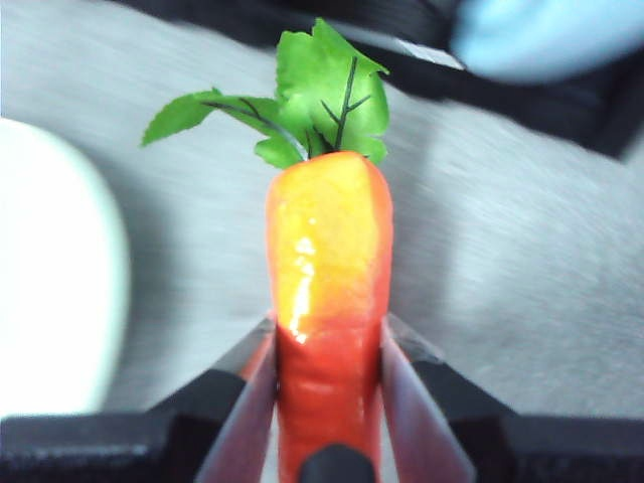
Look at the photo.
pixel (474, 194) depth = 18.6 centimetres
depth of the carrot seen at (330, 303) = 11.6 centimetres
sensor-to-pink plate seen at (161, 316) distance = Can't see any pink plate
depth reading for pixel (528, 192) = 18.3 centimetres
